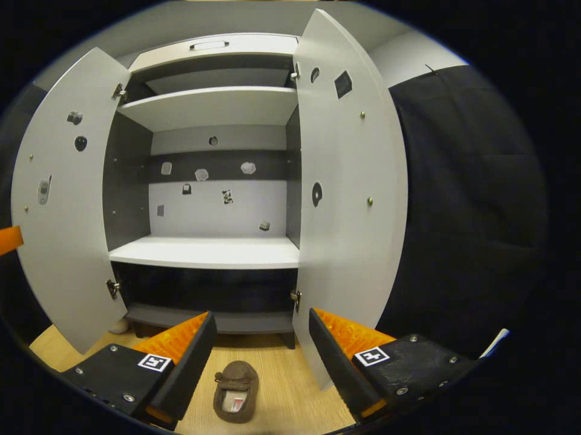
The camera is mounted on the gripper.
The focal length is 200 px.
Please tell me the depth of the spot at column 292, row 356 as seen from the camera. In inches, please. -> 16.3 inches.
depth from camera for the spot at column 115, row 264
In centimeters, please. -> 32.8 centimeters.
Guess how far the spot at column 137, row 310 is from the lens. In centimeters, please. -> 34.4 centimeters.
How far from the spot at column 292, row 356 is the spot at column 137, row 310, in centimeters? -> 45.6 centimeters.
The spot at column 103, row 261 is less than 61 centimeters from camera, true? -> Yes.
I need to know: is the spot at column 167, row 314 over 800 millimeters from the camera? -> No.
